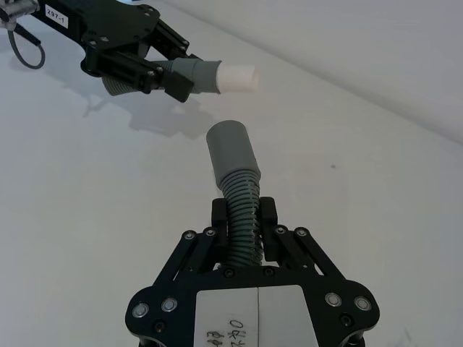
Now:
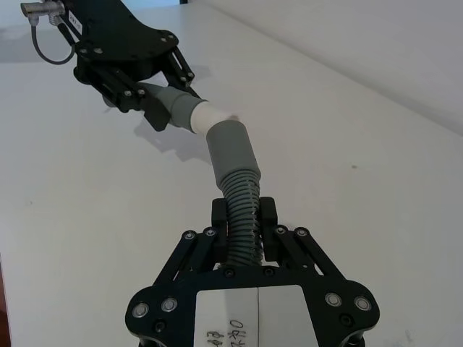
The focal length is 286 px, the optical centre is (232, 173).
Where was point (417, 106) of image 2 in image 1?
[381, 101]
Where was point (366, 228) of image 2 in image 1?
[352, 230]
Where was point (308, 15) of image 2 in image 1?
[271, 11]
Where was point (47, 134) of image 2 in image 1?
out of view
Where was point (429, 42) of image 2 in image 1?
[391, 39]
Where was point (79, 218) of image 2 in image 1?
[42, 249]
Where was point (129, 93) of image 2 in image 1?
moved
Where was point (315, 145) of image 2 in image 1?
[292, 147]
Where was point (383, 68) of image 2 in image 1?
[348, 65]
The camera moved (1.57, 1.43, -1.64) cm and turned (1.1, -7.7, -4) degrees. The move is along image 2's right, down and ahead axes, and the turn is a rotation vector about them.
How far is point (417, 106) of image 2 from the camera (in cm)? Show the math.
Match in image 1: (381, 101)
Lens distortion: small
With the camera's turn undone = (381, 101) rotated by (-1.1, 7.7, 4) degrees = (438, 114)
Disparity in x = 438 - 417 = 21 px
Pixels from centre = 438 - 232 = 206 px
Depth = (focal length * move right - pixels from centre * move ahead) / disparity = (286 * 1.57 - 206 * (-1.64)) / 21 = (449.02 - (-337.84)) / 21 = 786.86 / 21 = 37.5 cm
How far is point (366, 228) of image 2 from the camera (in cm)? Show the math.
Match in image 1: (352, 230)
Lens distortion: small
With the camera's turn undone = (352, 230) rotated by (-1.1, 7.7, 4) degrees = (396, 250)
Disparity in x = 396 - 366 = 30 px
Pixels from centre = 396 - 232 = 164 px
Depth = (focal length * move right - pixels from centre * move ahead) / disparity = (286 * 1.57 - 164 * (-1.64)) / 30 = (449.02 - (-268.96)) / 30 = 717.98 / 30 = 23.9 cm
